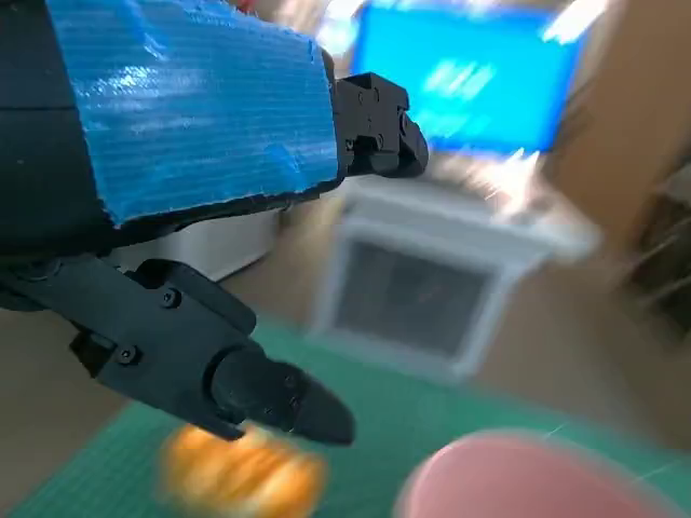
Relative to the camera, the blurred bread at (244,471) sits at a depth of 11.3 in.
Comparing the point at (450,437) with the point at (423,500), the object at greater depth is the point at (450,437).
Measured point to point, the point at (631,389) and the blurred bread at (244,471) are 76.7 in apart.
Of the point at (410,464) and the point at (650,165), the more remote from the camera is the point at (650,165).
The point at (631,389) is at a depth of 68.1 in.
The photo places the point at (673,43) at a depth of 104.9 in.
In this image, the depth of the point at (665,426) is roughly 61.3 in.
